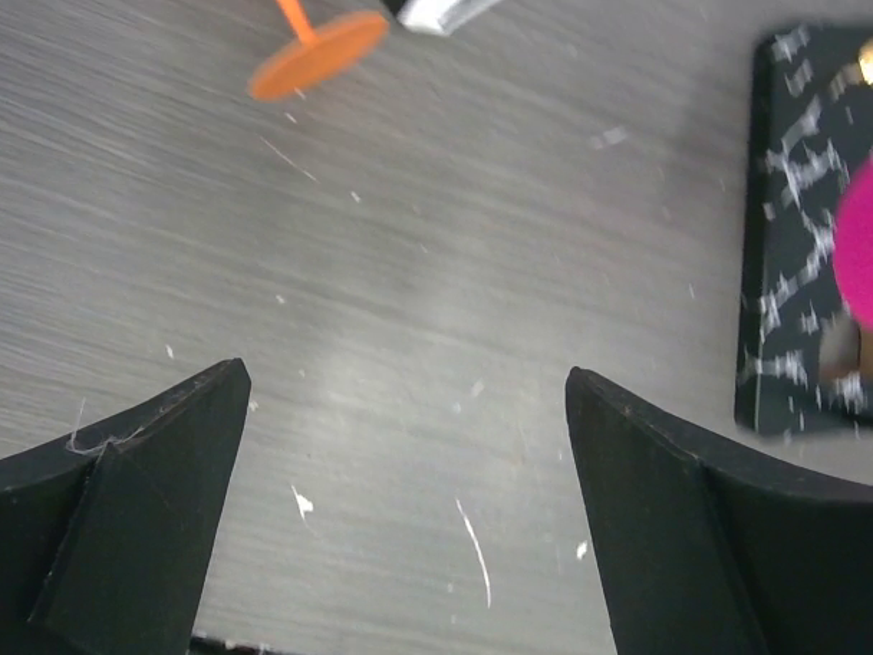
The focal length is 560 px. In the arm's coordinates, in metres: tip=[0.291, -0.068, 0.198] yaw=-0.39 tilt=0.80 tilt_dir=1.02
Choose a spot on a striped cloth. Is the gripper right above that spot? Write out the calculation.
Striped cloth: at (434, 0)
Going straight down, the gripper lands at: (359, 310)
Offset right in the picture: about 0.038 m
Offset up in the picture: about 0.167 m
Picture right, in the arm's axes = (cos(yaw), sin(yaw)) = (cos(-0.39), sin(-0.39)) = (0.925, -0.380)
Picture up, in the arm's axes = (-sin(yaw), cos(yaw)) = (0.380, 0.925)
Move = offset right * picture right + offset up * picture up = 0.038 * (0.925, -0.380) + 0.167 * (0.380, 0.925) = (0.099, 0.140) m
Goal = tip + move = (0.291, -0.068) + (0.099, 0.140) = (0.390, 0.072) m
Length of the move = sqrt(0.099^2 + 0.140^2) = 0.171 m
Lined up (within 0.02 m)? 0.171 >= 0.02, so no
